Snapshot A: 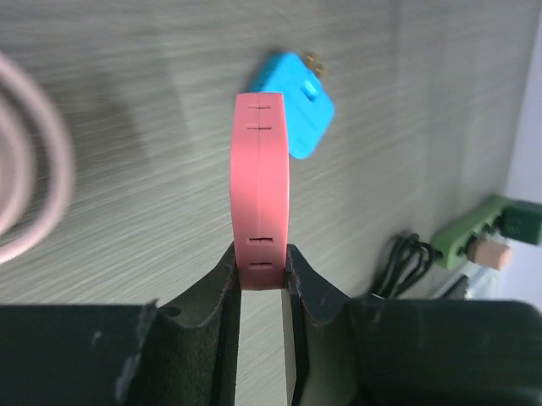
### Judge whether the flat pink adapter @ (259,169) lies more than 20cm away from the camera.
no

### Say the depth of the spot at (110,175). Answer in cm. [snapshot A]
The z-distance from the camera to the spot at (110,175) is 18.4cm.

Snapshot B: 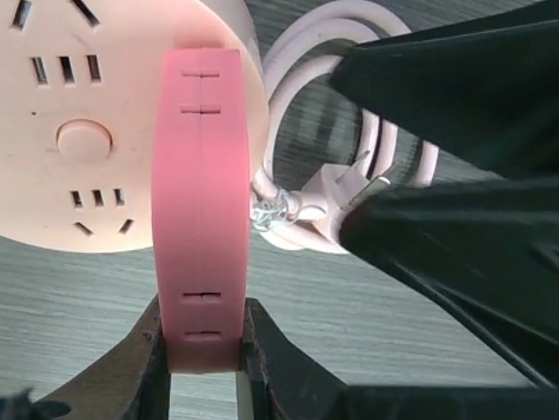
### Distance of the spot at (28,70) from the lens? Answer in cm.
Along the camera's viewing axis, the spot at (28,70) is 12.3cm out.

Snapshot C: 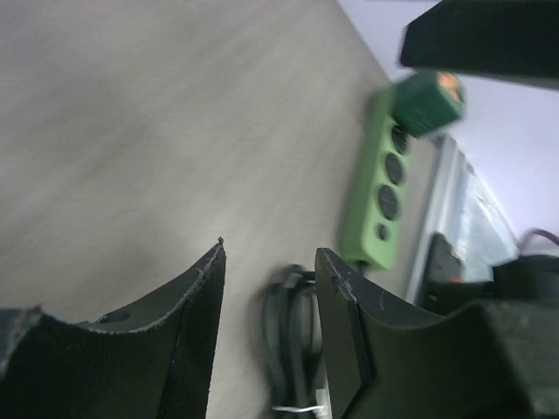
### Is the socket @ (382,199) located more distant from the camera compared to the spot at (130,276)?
yes

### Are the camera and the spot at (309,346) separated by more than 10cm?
yes

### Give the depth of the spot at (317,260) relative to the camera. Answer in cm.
From where the picture was taken, the spot at (317,260) is about 13.7cm away.

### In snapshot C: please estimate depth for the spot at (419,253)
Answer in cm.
The distance from the camera to the spot at (419,253) is 40.7cm.

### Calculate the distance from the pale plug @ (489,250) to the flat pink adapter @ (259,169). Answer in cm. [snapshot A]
distance from the pale plug @ (489,250) to the flat pink adapter @ (259,169) is roughly 48.9cm

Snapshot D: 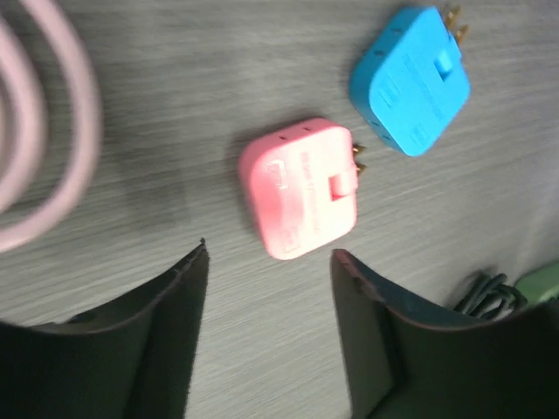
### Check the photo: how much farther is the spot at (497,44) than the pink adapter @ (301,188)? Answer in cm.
The extra depth of the spot at (497,44) over the pink adapter @ (301,188) is 4.6cm.

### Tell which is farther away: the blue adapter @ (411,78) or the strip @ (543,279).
Of the blue adapter @ (411,78) and the strip @ (543,279), the one with the larger depth is the strip.

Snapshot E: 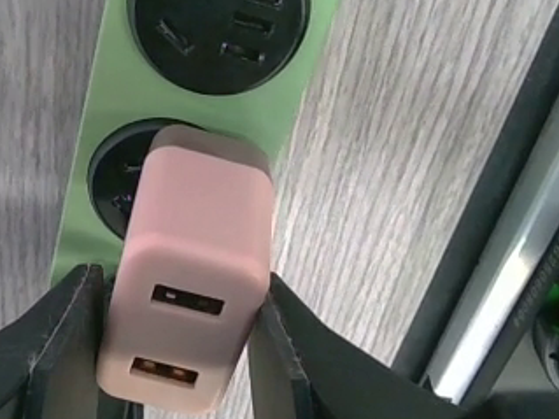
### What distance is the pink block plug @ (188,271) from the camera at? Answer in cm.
From the viewpoint of this photo, the pink block plug @ (188,271) is 11.8cm away.

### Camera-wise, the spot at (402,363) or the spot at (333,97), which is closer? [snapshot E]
Out of the spot at (402,363) and the spot at (333,97), closest to the camera is the spot at (333,97).

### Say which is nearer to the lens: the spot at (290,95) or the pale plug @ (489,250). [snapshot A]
Looking at the spot at (290,95) and the pale plug @ (489,250), the camera sits closer to the spot at (290,95).

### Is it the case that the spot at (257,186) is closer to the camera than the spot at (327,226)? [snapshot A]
yes

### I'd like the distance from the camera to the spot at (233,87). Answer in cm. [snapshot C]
Relative to the camera, the spot at (233,87) sits at a depth of 28.2cm.

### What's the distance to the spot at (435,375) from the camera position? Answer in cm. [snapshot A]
As far as I can tell, the spot at (435,375) is 3.0cm from the camera.

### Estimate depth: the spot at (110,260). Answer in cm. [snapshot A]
Looking through the camera, the spot at (110,260) is about 19.7cm away.

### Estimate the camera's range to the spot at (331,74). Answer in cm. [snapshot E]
Measured from the camera, the spot at (331,74) is 17.8cm away.

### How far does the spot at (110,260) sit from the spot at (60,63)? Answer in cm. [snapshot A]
The estimated distance from the spot at (110,260) to the spot at (60,63) is 10.9cm.

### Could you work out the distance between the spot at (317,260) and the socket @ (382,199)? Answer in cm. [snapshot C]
From the spot at (317,260) to the socket @ (382,199) it is 20.9cm.

